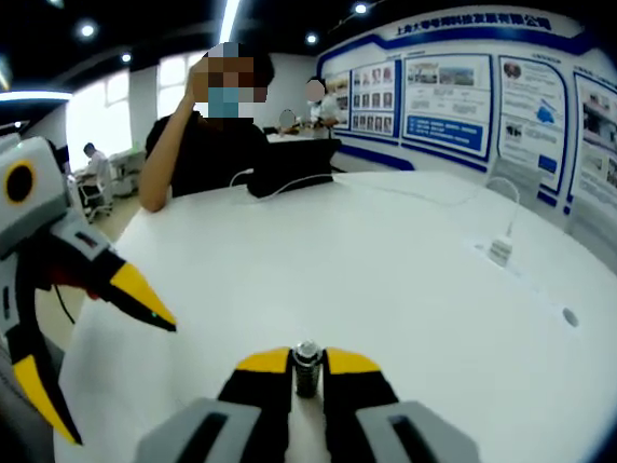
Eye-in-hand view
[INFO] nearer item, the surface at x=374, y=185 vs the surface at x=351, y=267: The surface at x=351, y=267
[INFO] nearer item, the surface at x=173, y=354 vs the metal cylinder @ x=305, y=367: The metal cylinder @ x=305, y=367
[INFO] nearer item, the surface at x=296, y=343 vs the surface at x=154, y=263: The surface at x=296, y=343
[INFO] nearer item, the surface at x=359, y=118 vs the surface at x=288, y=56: The surface at x=359, y=118
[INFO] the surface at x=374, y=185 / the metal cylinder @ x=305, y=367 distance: 55.5 centimetres
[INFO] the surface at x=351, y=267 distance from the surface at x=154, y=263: 26.5 centimetres
